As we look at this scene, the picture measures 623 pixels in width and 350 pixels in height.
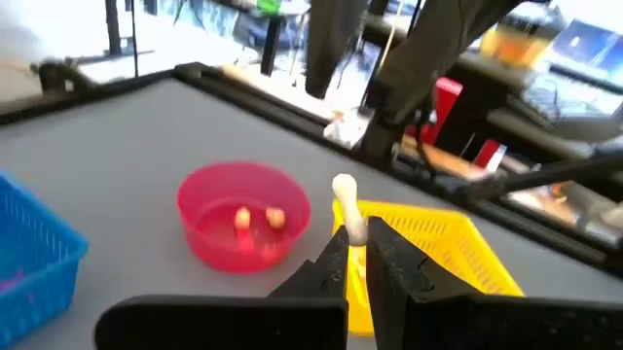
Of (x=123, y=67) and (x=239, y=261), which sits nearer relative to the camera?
(x=239, y=261)

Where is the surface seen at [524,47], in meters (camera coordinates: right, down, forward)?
(0.479, -0.299, 0.712)

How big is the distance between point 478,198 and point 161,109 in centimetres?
47.0

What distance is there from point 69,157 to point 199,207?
0.156 meters

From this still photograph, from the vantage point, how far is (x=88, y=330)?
0.207 m

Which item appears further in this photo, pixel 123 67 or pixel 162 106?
pixel 123 67

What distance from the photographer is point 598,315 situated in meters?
0.034

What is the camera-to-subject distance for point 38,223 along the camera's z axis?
21.1 centimetres

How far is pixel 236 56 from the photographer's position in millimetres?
2992

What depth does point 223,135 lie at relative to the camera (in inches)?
17.38

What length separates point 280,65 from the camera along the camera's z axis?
241.5 cm

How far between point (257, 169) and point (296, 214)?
2.52 inches

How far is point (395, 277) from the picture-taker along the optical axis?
0.064 metres

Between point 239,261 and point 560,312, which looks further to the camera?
point 239,261

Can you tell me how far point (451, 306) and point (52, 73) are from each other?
53.8 centimetres

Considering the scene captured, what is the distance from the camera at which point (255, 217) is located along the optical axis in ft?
1.077

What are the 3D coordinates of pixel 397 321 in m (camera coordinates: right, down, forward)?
(0.017, 0.029, 0.063)

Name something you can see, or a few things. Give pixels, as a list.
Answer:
- small white bone (348, 209)
